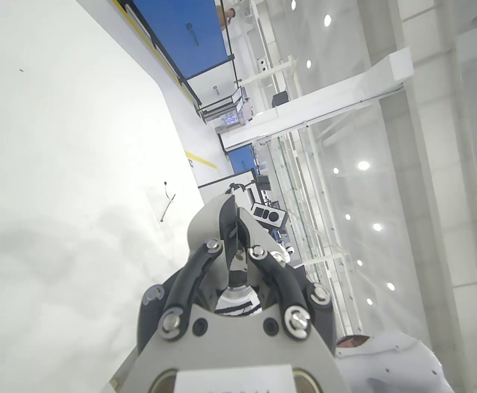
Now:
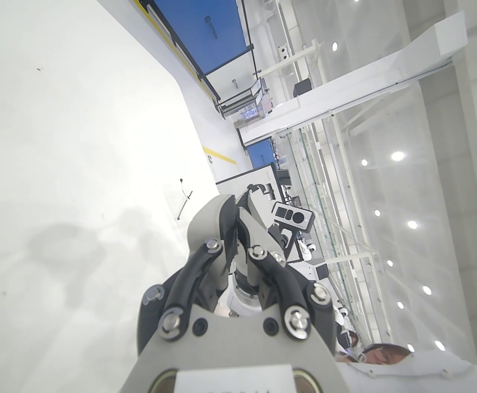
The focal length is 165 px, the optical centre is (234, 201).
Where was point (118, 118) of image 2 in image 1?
[101, 121]
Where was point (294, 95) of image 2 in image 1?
[273, 105]
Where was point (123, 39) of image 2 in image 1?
[106, 43]
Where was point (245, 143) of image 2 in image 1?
[226, 148]
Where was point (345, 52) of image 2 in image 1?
[317, 70]
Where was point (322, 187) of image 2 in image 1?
[299, 192]
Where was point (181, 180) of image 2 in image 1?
[165, 183]
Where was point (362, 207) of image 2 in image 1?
[334, 211]
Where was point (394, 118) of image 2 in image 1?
[359, 131]
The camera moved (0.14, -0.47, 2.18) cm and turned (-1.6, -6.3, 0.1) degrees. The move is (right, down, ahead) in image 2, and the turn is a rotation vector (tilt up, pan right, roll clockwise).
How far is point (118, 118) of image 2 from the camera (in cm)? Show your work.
Same point in image 1: (101, 121)
Lens distortion: small
Corrected for the turn = (101, 121) rotated by (1.6, 6.3, -0.1) degrees = (127, 122)
Shift in x = 127 − 118 = 9 px, too small to triangulate
Depth ≈ 27.2 cm
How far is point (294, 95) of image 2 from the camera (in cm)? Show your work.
Same point in image 1: (273, 105)
Lens distortion: small
Corrected for the turn = (273, 105) rotated by (1.6, 6.3, -0.1) degrees = (293, 95)
Shift in x = 293 − 294 = -1 px, too small to triangulate
Depth ≈ 316.0 cm
